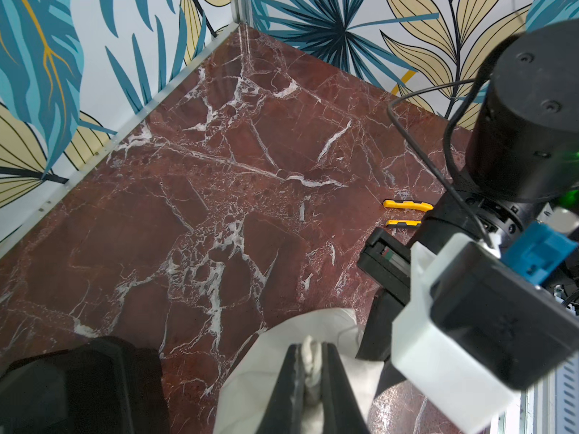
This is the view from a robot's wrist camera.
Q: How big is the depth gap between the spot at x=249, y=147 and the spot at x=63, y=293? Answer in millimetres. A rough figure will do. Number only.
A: 107
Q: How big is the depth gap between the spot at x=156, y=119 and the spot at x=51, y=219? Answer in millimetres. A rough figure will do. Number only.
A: 80
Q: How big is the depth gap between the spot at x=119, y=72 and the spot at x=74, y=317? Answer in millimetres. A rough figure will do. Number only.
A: 99
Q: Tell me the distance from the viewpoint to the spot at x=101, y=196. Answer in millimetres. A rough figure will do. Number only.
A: 420
